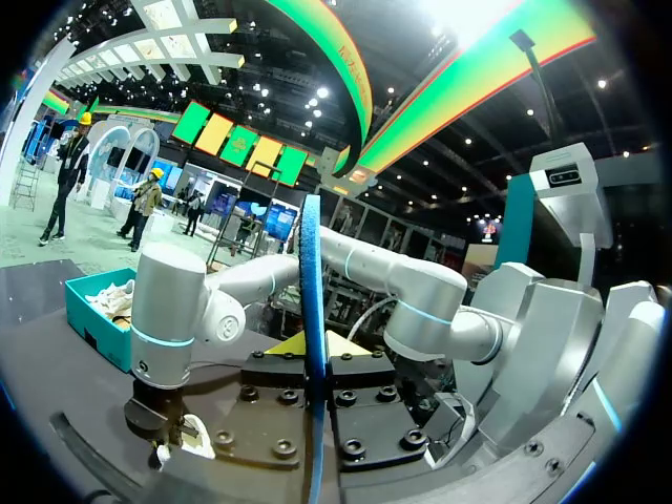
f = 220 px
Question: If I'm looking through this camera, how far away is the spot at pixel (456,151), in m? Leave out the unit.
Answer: 5.01

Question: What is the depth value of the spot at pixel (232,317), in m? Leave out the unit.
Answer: 0.34

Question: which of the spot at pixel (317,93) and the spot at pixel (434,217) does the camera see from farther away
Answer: spot at pixel (434,217)

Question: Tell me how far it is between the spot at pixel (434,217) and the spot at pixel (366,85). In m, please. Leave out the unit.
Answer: 4.90

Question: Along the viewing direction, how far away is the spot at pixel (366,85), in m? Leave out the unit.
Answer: 3.99

